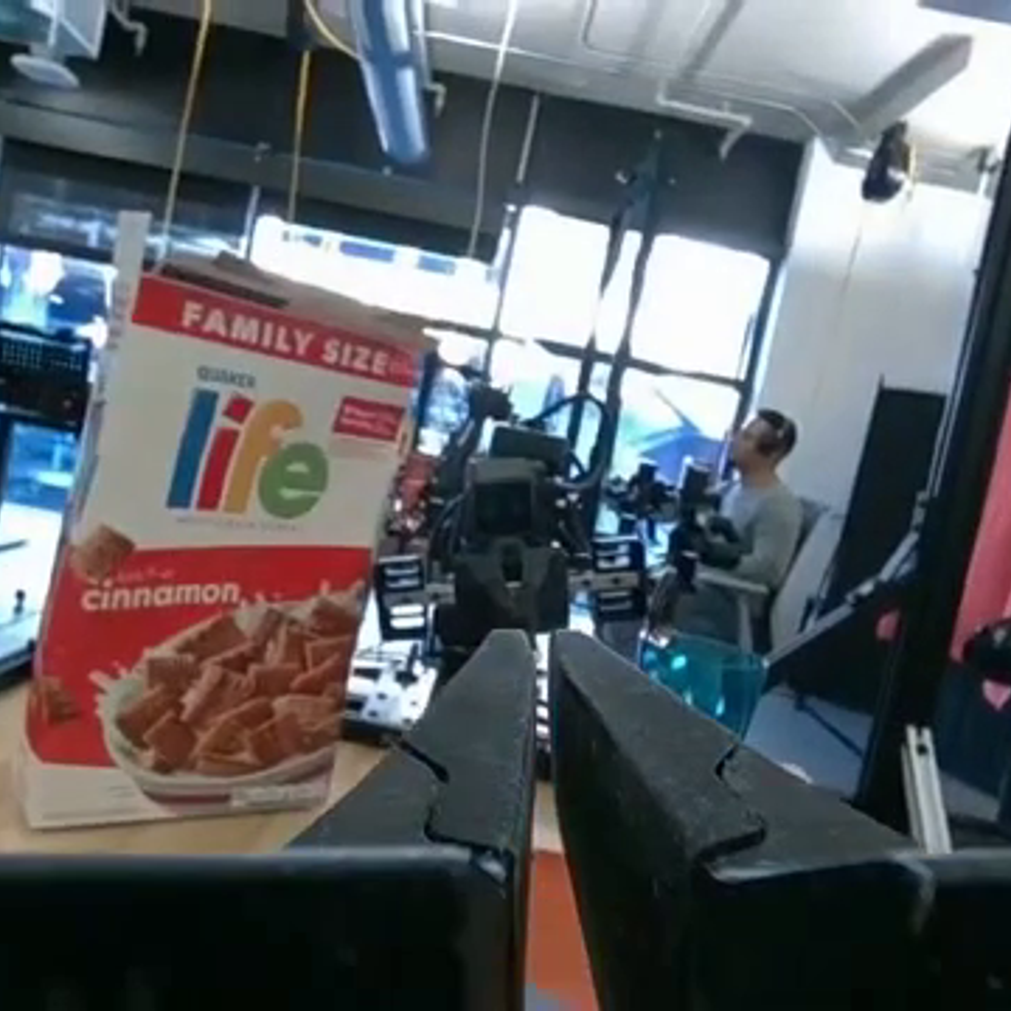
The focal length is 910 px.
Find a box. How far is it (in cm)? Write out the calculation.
Location: (251, 405)
Edge pixels: (169, 815), (273, 280)
Size in pixels = sqrt((273 - 169)**2 + (815 - 280)**2) = 545 px
Physical size ~ 32.8 cm
Depth = focal length * physical size / size in pixels = 910 * 32.8 / 545 = 54.8 cm
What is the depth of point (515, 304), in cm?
497.4
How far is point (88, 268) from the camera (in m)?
4.794
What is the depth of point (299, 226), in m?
4.908
